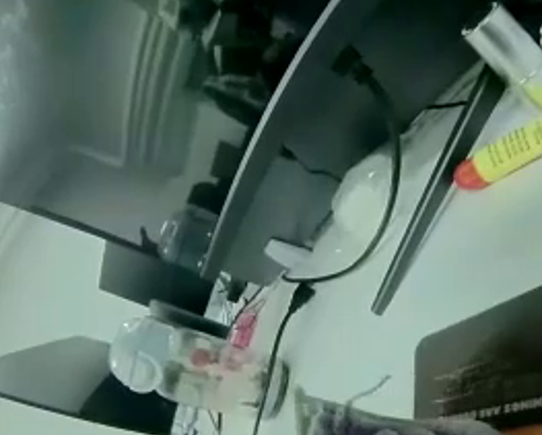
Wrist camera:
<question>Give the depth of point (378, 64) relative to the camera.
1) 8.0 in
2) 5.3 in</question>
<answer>1</answer>
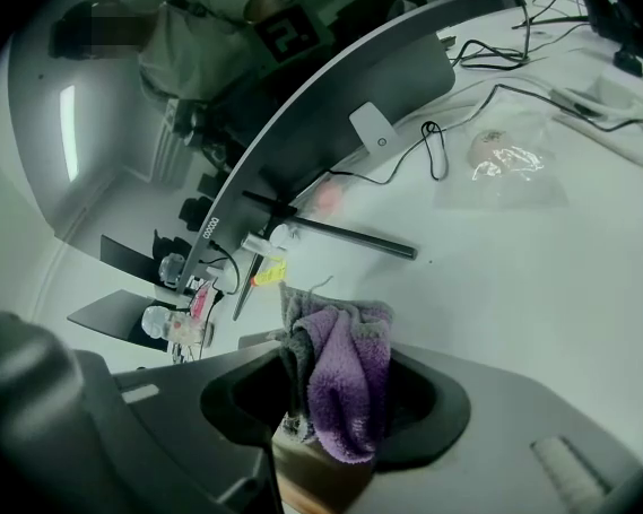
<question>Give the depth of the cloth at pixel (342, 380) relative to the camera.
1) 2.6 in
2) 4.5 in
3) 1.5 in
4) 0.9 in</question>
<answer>1</answer>
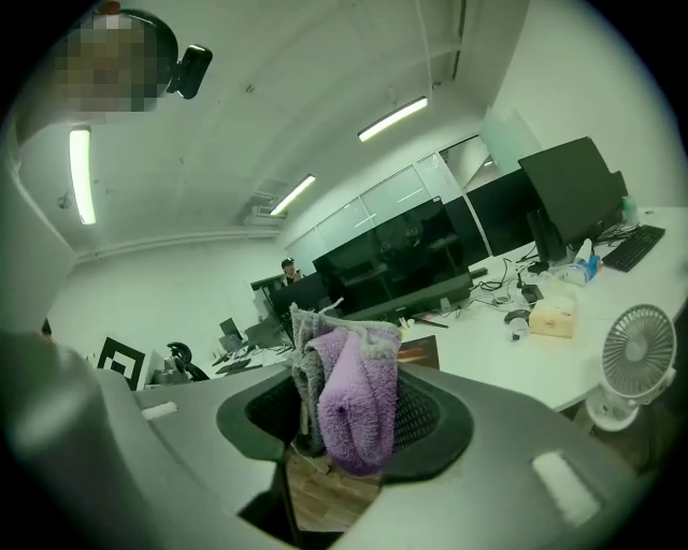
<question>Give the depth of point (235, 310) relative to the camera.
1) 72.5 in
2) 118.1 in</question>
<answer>2</answer>
